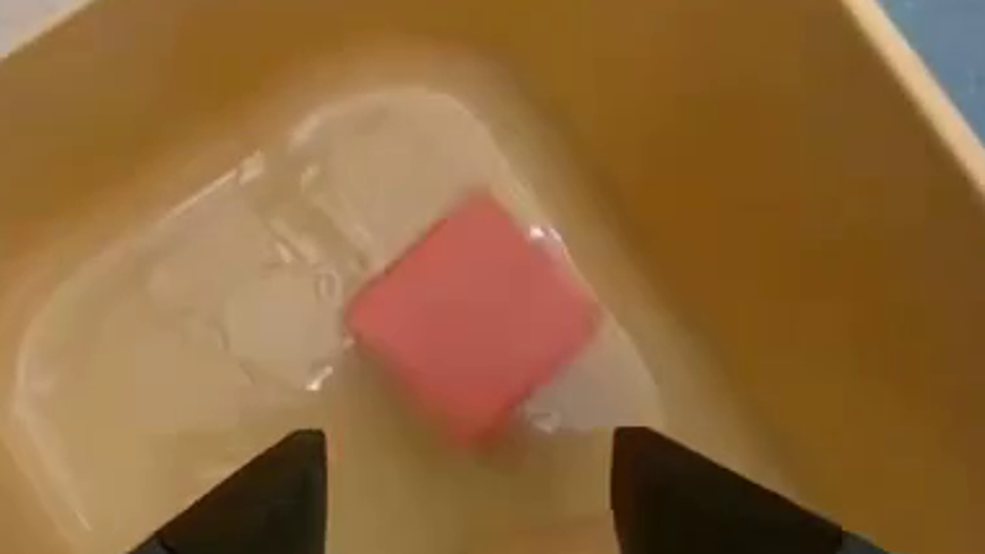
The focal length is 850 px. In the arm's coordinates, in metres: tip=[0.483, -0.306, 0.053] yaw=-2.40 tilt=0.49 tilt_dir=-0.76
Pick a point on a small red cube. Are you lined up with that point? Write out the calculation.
Small red cube: at (469, 323)
Going straight down, the gripper lands at: (454, 453)
Offset right in the image ≈ 0.001 m
Offset up in the image ≈ 0.020 m
Image right, in the arm's axes = (cos(yaw), sin(yaw)) = (cos(-2.40), sin(-2.40)) = (-0.737, -0.675)
Image up, in the arm's axes = (-sin(yaw), cos(yaw)) = (0.675, -0.737)
Move = offset right × image right + offset up × image up = 0.001 × (-0.737, -0.675) + 0.020 × (0.675, -0.737) = (0.013, -0.015) m
Goal = tip + move = (0.483, -0.306) + (0.013, -0.015) = (0.496, -0.321) m
Length of the move = √(0.013² + (-0.015)²) = 0.01985 m
Lined up (within 0.02 m)? 0.01985 < 0.02, so yes
